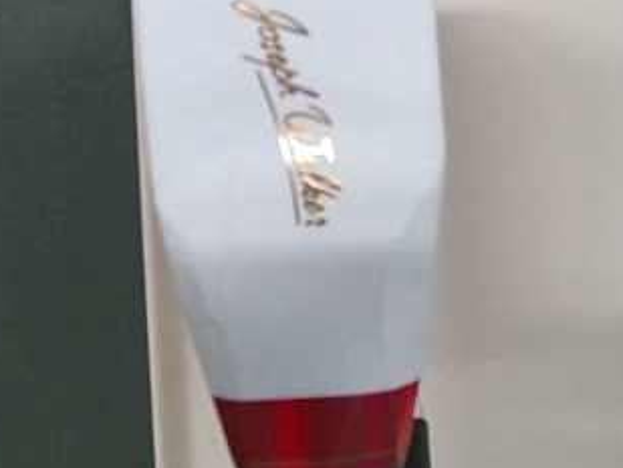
depth reading for the spot at pixel (371, 144) ... 10.3 cm
the spot at pixel (248, 59) depth value ... 10.3 cm
the spot at pixel (69, 222) to the spot at pixel (248, 59) straight line ... 18.3 cm
